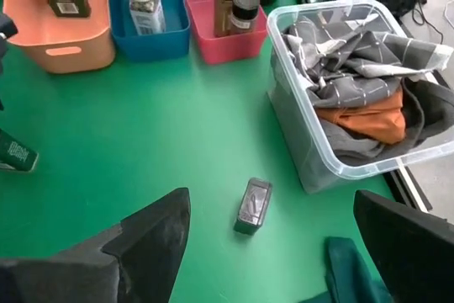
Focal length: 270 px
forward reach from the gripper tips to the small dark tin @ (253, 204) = 0.19 metres
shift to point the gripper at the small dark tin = 0.00 metres left, 0.12 metres down
